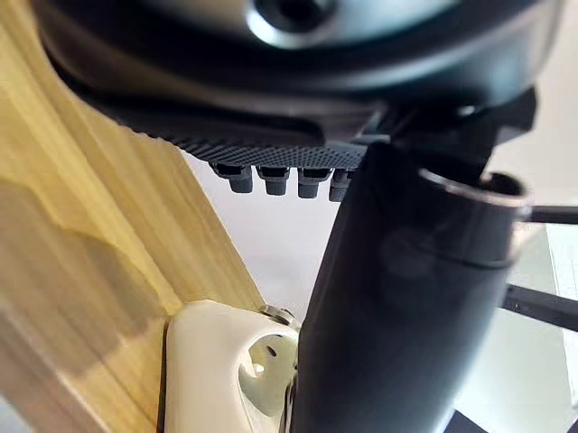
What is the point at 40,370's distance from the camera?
0.330 feet

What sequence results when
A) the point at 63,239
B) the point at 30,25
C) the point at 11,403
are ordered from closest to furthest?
1. the point at 11,403
2. the point at 63,239
3. the point at 30,25

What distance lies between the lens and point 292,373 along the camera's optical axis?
20.1 centimetres

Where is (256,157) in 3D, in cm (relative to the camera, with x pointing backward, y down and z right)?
(-7.8, -2.2, -1.2)

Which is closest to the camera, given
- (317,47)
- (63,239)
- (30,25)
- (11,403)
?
(317,47)

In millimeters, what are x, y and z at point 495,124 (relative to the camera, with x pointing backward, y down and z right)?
(-46, -18, 34)

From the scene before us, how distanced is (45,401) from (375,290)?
0.443ft

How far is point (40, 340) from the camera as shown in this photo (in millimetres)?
103

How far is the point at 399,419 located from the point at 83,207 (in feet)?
0.766

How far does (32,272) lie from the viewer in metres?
0.120

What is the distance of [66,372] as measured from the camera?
108 millimetres

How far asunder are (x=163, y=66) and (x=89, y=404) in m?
0.137

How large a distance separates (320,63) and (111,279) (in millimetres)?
210

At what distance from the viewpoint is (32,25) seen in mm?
197

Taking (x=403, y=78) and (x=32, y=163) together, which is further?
(x=32, y=163)

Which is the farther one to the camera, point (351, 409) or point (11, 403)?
point (11, 403)

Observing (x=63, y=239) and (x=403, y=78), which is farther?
(x=63, y=239)

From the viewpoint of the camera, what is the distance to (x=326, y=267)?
66mm

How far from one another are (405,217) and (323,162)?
0.116ft

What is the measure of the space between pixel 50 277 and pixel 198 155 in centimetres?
11.6

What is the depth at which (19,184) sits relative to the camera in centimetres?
14.7

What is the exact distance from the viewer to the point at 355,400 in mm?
63

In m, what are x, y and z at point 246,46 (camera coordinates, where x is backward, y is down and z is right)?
(-0.042, -0.029, -0.008)
